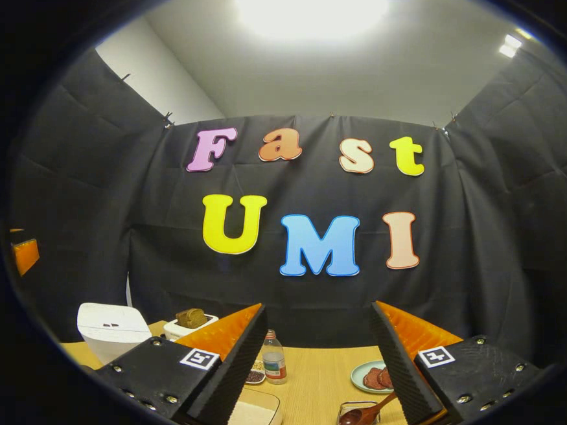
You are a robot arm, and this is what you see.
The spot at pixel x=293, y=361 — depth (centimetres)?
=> 54.9
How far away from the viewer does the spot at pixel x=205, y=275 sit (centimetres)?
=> 88.8
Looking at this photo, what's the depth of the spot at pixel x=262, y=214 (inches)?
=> 37.5
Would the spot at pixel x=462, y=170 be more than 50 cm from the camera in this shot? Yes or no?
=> yes
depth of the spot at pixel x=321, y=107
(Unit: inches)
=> 99.6
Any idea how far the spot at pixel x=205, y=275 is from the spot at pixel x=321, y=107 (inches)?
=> 107.1
